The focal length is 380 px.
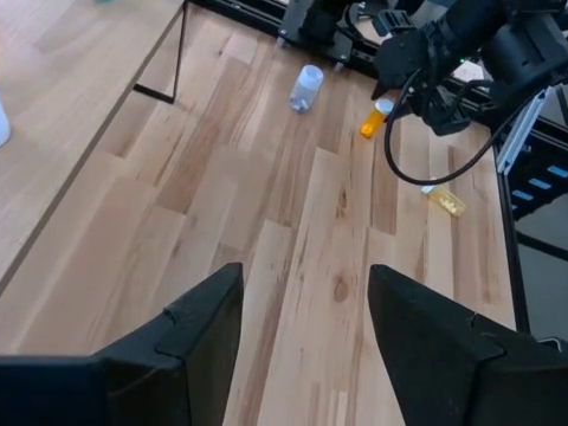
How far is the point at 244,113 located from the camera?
54.2 centimetres

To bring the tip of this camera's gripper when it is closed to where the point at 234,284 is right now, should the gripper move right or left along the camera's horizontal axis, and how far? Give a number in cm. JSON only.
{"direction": "left", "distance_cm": 2.0}

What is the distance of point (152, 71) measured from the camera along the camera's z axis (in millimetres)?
526

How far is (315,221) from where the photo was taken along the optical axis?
0.49 metres

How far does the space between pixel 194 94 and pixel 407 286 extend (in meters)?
0.50

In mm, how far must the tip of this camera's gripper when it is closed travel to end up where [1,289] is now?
207

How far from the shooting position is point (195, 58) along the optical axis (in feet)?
1.85

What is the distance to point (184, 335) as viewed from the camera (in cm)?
6.5

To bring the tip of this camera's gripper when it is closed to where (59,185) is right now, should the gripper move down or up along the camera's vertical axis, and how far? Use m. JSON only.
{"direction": "up", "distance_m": 0.039}

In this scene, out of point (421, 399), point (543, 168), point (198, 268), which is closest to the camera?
point (421, 399)

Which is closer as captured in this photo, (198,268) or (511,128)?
(198,268)

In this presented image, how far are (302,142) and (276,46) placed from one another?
0.20m

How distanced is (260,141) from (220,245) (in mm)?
169

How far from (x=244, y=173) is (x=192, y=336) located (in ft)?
1.43

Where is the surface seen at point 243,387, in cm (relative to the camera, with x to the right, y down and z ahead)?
(-4.0, 16.9, 36.8)

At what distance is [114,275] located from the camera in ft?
1.25

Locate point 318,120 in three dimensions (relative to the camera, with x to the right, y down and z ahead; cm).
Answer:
(5.2, -14.1, 58.2)

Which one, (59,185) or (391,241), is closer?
(59,185)

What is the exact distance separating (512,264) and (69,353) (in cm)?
57.5

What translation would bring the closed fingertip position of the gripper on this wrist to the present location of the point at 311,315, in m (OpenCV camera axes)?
(0.022, 0.094, 0.316)

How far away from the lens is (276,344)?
398 mm

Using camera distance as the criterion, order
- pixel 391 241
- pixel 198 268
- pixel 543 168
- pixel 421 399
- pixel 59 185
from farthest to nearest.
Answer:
1. pixel 543 168
2. pixel 391 241
3. pixel 198 268
4. pixel 59 185
5. pixel 421 399

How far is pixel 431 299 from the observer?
0.267 feet

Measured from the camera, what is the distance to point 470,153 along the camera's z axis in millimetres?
658

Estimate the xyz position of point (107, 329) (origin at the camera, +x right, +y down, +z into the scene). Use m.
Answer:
(-0.167, 0.110, 0.355)

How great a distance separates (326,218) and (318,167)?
81 millimetres

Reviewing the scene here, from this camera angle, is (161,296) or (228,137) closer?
(161,296)
